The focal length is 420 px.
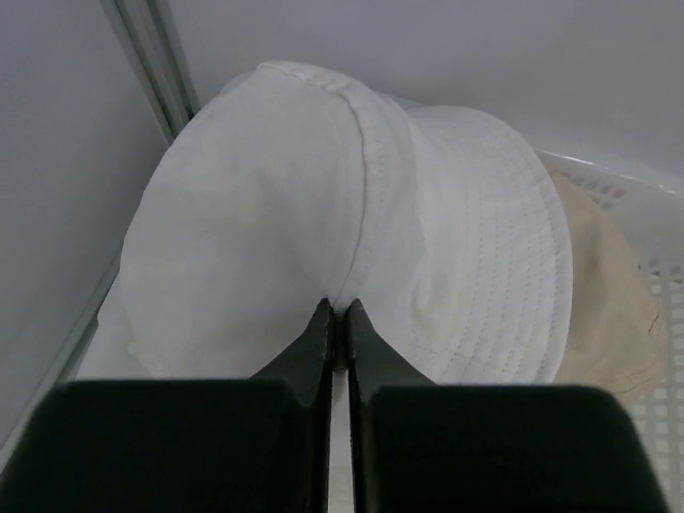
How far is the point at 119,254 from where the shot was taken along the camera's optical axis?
1.259ft

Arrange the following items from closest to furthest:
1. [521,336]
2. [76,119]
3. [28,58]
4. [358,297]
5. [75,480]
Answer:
[75,480], [358,297], [521,336], [28,58], [76,119]

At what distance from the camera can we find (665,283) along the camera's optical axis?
0.29m

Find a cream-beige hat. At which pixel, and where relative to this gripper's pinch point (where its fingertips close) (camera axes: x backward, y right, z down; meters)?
[604,290], offset (-0.049, 0.126, -0.003)

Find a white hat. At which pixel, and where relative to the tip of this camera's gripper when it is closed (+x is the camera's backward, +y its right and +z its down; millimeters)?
[322, 192], offset (-5, -7, -42)

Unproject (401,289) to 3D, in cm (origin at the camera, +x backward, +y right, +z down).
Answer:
(-15.8, 2.1, 1.1)

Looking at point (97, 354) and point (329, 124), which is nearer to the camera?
point (329, 124)

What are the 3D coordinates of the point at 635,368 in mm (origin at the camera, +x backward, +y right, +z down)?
(-203, 142, 53)

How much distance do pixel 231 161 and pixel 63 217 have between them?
8.27 inches

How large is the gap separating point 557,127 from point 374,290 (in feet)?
0.72

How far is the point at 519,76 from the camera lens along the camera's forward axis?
0.26 metres

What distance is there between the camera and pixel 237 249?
0.541 feet

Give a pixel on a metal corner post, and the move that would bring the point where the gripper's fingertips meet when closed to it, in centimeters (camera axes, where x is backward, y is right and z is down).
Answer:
[155,64], offset (-18.5, -15.2, -17.6)

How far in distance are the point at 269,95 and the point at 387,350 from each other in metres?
0.13

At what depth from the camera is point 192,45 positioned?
32.8 centimetres

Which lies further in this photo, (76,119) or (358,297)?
(76,119)

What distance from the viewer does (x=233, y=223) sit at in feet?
0.55

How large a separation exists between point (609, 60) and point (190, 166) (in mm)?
237

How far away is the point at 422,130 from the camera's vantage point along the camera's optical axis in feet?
0.62

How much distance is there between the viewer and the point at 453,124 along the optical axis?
0.21 m
